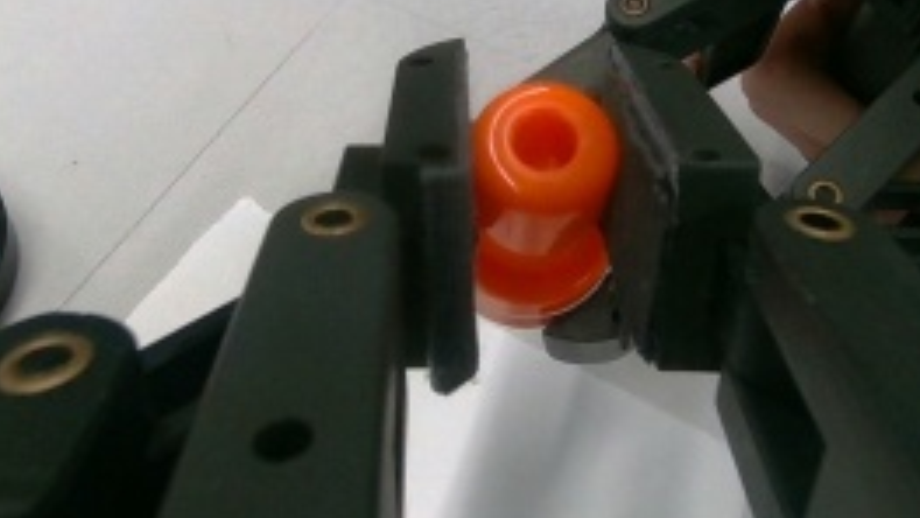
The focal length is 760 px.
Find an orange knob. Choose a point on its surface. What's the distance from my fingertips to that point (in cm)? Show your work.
Where the fingertips would meet: at (516, 149), depth ~ 10.8 cm
Orange knob: at (547, 152), depth ~ 9.5 cm
Forward = object depth - fingertip depth = 9.5 - 10.8 = -1.3 cm
Right of the fingertips ~ 0.3 cm
Down from the fingertips ~ 0.1 cm
Distance = sqrt(forward**2 + right**2 + down**2) = sqrt((-1.3)**2 + 0.3**2 + 0.1**2) = 1.3 cm
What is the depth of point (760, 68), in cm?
18.3
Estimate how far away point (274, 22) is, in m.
0.251
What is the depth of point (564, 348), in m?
0.118
